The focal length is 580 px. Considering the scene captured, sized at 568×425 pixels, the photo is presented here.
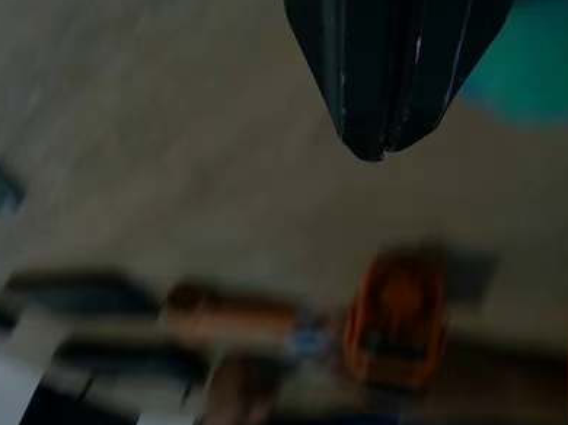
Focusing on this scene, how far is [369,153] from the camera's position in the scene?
0.10 m

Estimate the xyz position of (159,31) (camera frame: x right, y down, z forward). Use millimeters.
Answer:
(-63, -93, 302)

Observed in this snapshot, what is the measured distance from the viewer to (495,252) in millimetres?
398

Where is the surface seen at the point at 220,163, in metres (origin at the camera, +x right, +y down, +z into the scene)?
(-0.041, -0.033, 0.393)

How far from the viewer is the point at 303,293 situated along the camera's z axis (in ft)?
1.77

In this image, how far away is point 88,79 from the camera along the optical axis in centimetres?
35.4

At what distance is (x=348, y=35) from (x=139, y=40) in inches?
10.42

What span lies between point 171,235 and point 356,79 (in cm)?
44.0

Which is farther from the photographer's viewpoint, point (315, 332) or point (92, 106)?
point (315, 332)

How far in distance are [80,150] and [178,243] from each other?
0.430 ft

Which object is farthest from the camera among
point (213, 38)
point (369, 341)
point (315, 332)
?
point (315, 332)

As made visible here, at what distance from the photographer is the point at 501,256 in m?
0.40

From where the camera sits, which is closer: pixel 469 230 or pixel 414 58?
pixel 414 58

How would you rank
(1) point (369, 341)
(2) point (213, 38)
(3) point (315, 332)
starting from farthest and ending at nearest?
1. (3) point (315, 332)
2. (1) point (369, 341)
3. (2) point (213, 38)

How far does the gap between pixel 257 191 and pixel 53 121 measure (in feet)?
0.47

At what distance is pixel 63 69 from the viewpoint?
351mm

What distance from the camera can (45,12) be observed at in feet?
1.03

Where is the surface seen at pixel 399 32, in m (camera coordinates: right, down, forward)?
(0.014, -0.022, 0.070)

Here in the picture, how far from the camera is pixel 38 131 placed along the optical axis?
1.362 ft

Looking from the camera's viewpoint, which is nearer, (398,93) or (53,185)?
(398,93)

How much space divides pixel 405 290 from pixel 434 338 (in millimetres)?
40

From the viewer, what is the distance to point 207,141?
37.5cm

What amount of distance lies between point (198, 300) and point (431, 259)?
26.8cm
